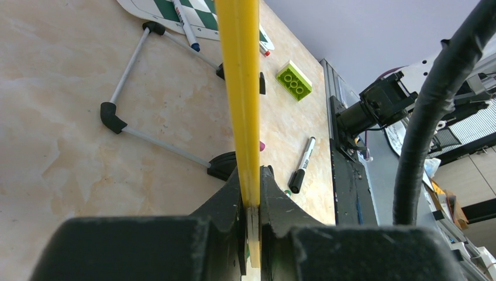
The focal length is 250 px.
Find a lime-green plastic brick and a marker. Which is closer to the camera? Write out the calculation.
Lime-green plastic brick: pixel (292, 78), depth ≈ 46.4 cm
Marker: pixel (185, 19), depth ≈ 32.9 cm
Depths: 32.9 < 46.4
Closer to the camera: marker
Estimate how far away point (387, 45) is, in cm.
73.8
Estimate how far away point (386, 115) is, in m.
0.479
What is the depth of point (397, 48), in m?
0.739
